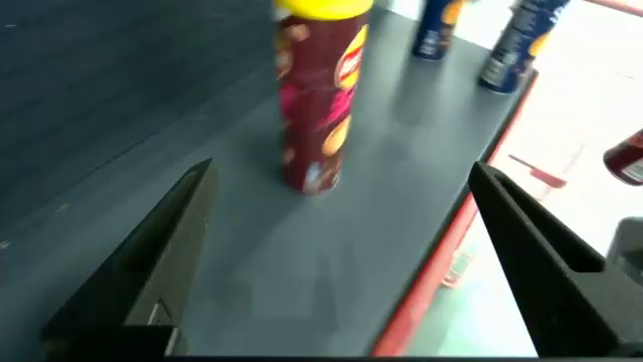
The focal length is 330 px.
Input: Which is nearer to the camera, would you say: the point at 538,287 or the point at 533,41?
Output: the point at 538,287
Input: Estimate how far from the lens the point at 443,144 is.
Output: around 16.6 inches
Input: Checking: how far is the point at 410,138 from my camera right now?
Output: around 16.9 inches
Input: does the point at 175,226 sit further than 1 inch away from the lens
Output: yep
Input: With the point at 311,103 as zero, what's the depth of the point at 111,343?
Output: around -8.0 inches
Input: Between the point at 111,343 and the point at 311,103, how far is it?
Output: around 9.0 inches
